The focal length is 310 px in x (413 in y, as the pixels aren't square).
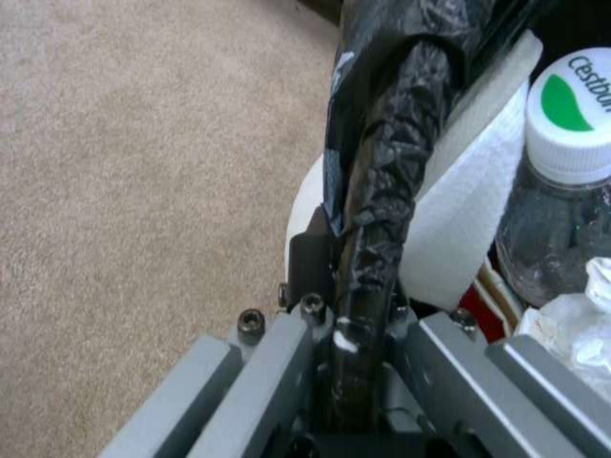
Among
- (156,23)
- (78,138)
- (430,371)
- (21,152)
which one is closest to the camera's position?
(430,371)

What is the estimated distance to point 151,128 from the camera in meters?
0.561

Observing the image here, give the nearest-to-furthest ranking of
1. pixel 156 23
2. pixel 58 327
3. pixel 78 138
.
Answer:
pixel 58 327, pixel 78 138, pixel 156 23

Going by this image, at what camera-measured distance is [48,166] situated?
0.465 meters

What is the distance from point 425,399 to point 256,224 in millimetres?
453

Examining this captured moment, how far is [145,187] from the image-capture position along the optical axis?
0.495 m

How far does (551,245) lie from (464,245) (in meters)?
0.043

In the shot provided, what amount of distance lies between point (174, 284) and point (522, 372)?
16.89 inches

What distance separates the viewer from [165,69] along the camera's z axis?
0.651 metres

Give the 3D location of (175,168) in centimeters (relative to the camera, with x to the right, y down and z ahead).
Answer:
(-22.2, -7.7, 53.1)

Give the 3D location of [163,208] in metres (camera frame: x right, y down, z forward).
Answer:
(-0.222, -0.023, 0.487)

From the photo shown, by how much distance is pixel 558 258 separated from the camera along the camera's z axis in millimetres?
129

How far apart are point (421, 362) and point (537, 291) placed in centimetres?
9.0

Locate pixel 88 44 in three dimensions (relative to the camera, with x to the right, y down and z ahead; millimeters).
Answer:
(-437, -277, 621)

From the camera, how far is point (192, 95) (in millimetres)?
634

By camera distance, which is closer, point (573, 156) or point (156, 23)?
point (573, 156)

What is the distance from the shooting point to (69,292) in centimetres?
38.9

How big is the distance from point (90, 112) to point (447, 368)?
0.639 metres

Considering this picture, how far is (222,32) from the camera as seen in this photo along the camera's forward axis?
780mm

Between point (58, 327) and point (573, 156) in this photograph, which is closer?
point (573, 156)

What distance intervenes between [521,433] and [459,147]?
66mm

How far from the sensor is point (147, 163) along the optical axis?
520 millimetres
